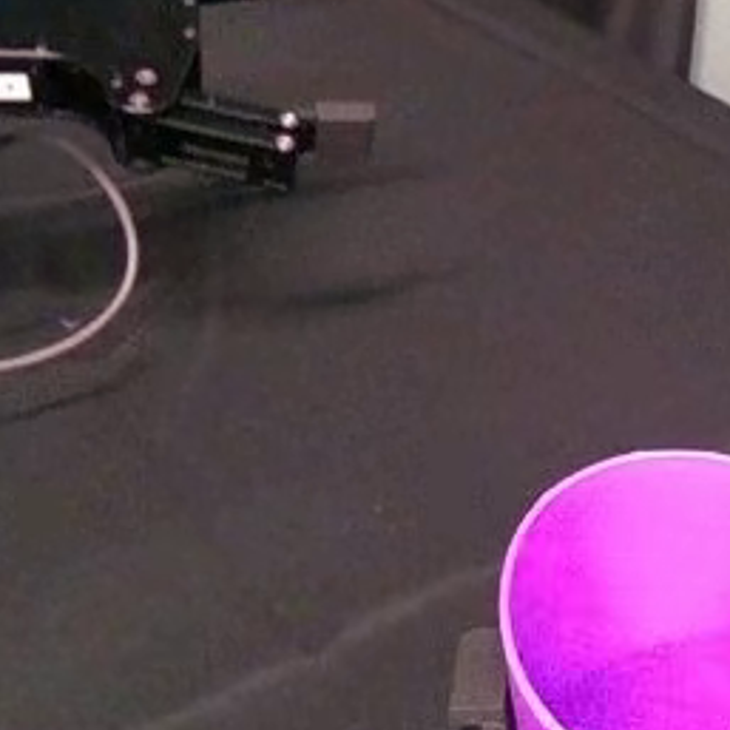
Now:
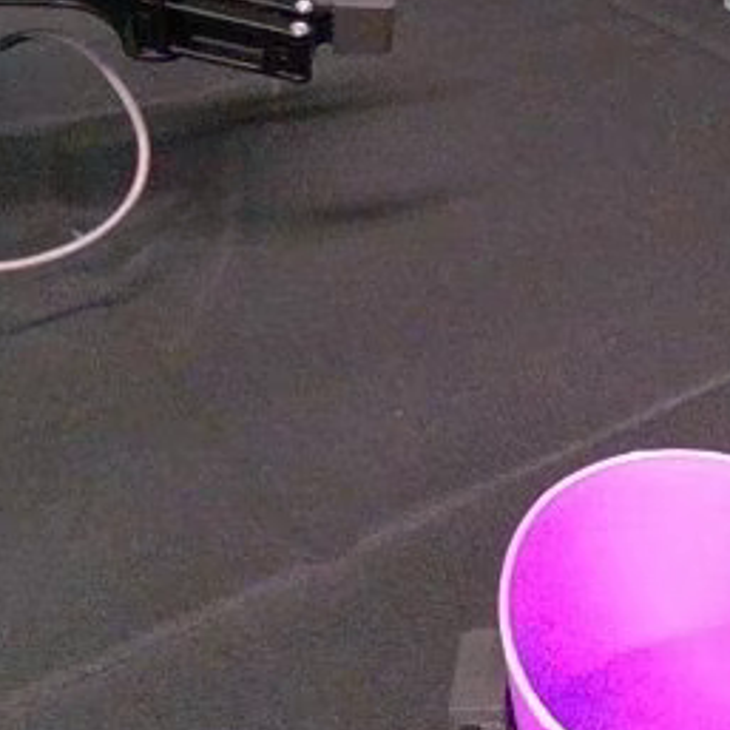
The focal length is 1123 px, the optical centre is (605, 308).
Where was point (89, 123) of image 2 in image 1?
[73, 206]
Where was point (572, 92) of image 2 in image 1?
[543, 173]
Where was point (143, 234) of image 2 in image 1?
[129, 321]
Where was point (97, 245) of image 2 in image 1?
[88, 341]
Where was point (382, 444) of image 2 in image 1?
[362, 537]
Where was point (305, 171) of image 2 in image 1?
[286, 256]
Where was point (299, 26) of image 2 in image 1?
[284, 140]
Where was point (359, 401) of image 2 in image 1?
[340, 494]
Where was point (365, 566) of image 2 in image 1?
[347, 661]
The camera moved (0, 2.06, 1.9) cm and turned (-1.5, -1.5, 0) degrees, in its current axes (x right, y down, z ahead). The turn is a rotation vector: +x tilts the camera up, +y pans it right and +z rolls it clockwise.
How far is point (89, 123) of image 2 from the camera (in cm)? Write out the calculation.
Match in image 1: (73, 206)
Lens distortion: small
Corrected for the turn = (73, 206) rotated by (1.5, 1.5, 0) degrees = (107, 178)
Disparity in y = 178 - 123 = 55 px
Pixels from centre = 178 - 308 = -130 px
Depth = (focal length · move down - pixels from centre · move ahead) / disparity = (1123 · 2.06 - (-130) · 1.9) / 55 = (2313.38 - (-247)) / 55 = 2560.38 / 55 = 46.6 cm
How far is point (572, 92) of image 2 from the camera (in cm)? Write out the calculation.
Match in image 1: (543, 173)
Lens distortion: small
Corrected for the turn = (543, 173) rotated by (1.5, 1.5, 0) degrees = (572, 143)
Disparity in y = 143 - 92 = 51 px
Pixels from centre = 143 - 308 = -165 px
Depth = (focal length · move down - pixels from centre · move ahead) / disparity = (1123 · 2.06 - (-165) · 1.9) / 51 = (2313.38 - (-313.5)) / 51 = 2626.88 / 51 = 51.5 cm
